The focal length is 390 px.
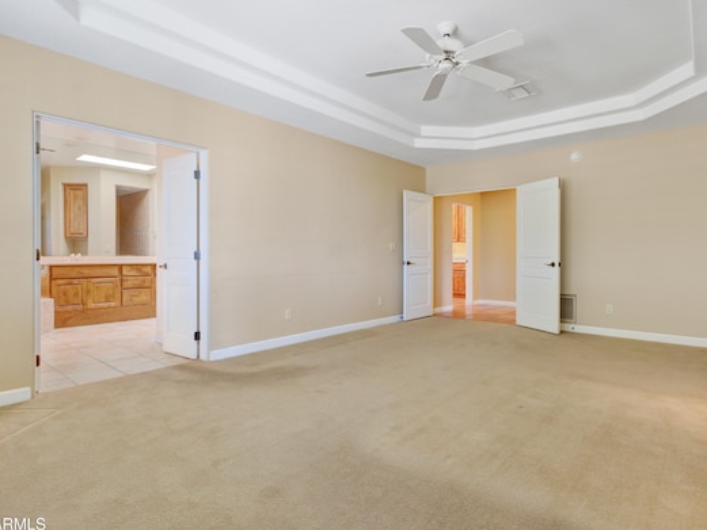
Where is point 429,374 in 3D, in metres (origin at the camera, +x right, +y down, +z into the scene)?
(0.72, 1.02, 3.62)

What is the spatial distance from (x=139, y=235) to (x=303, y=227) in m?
5.68

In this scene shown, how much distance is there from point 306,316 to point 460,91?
3353mm

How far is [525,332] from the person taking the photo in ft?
17.9

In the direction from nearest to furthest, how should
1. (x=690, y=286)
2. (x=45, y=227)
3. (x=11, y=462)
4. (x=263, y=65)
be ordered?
(x=11, y=462) → (x=263, y=65) → (x=690, y=286) → (x=45, y=227)

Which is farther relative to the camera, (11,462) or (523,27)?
(523,27)

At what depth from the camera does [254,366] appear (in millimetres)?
4063

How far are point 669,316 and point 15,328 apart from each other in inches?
266

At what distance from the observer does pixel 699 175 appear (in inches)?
177

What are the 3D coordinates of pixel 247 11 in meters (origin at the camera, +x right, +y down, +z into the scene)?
(-0.82, -1.99, 3.16)

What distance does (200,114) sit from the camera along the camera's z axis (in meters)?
4.23

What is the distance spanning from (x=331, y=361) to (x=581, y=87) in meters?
4.14

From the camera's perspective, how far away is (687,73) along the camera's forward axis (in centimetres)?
363

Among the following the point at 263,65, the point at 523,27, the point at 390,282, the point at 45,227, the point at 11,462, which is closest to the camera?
the point at 11,462

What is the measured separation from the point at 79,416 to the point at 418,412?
235 cm

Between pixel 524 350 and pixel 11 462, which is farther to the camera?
pixel 524 350

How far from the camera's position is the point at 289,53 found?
3767 mm

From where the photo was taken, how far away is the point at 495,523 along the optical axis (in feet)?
5.23

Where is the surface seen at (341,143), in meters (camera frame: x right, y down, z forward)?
(-0.15, -1.75, 5.68)

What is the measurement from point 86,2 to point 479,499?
3.99 meters

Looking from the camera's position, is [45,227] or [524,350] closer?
[524,350]

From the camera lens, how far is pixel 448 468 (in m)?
2.03

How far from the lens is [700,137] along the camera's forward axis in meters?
4.49
